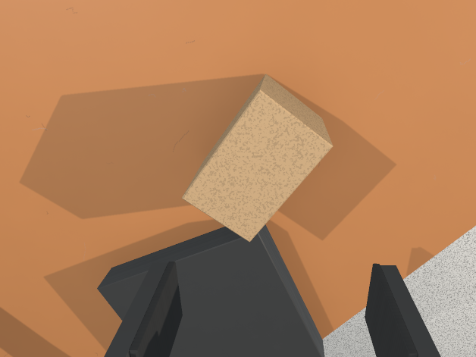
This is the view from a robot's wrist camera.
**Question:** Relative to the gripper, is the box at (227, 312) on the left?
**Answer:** yes

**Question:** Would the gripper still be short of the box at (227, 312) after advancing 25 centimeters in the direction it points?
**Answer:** no

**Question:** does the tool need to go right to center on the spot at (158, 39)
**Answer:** no

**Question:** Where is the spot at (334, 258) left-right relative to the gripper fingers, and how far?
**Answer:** right 5.3 centimeters

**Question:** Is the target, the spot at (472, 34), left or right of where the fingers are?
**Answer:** right

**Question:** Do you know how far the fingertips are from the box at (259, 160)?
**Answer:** approx. 10.1 centimeters

